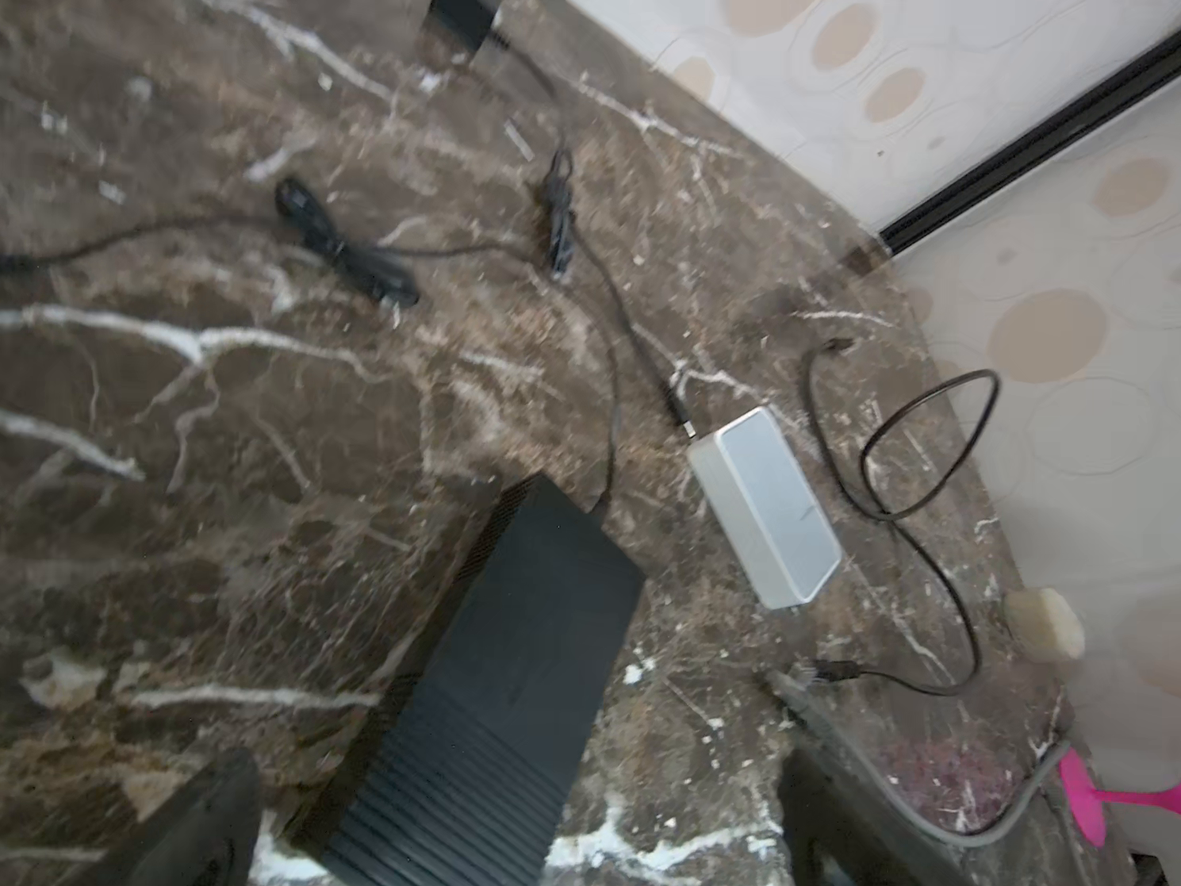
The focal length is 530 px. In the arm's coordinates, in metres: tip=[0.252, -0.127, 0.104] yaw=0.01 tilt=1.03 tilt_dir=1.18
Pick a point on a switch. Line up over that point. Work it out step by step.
Switch: pixel (490, 716)
Where the gripper would land: (374, 772)
Gap right in the image ≈ 0.037 m
Gap up in the image ≈ 0.014 m
Image right, in the arm's axes = (cos(yaw), sin(yaw)) = (cos(0.01), sin(0.01)) = (1.000, 0.010)
Image up, in the arm's axes = (-sin(yaw), cos(yaw)) = (-0.010, 1.000)
Move = gap right × image right + gap up × image up = 0.037 × (1.000, 0.010) + 0.014 × (-0.010, 1.000) = (0.037, 0.014) m
New position = tip + move = (0.252, -0.127) + (0.037, 0.014) = (0.289, -0.113) m
Distance to move = √(0.037² + 0.014²) = 0.040 m
Lined up before the move (within 0.02 m)? 0.040 ≥ 0.02, so no
